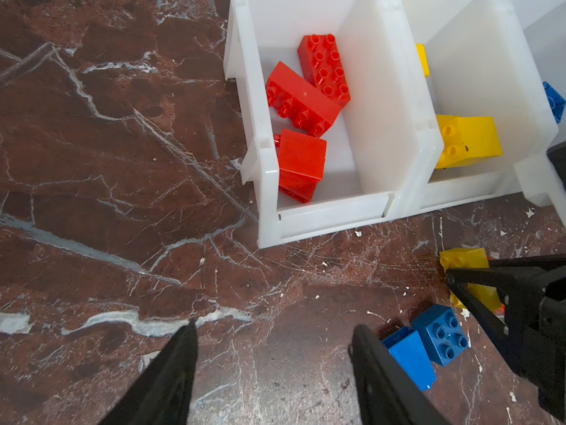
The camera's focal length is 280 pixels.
**The gripper should point straight at the red lego at (298, 101). How far must it move in each in-plane direction?**
right: 0.9 inches / up: 1.7 inches

**In the robot's wrist image, does the tool tip move up or down to aim at the small yellow lego at (469, 135)?**
up

**How far do I shift left or right to line up with the small yellow lego at (469, 135)?**
right: 6.2 inches

**The blue plastic brick at (445, 341): nearer than 4 inches to the end effector's fingertips?**
no

**Along the gripper's pointing direction, how far is the fingertip plane from the small yellow lego at (469, 135)?**
5.8 inches

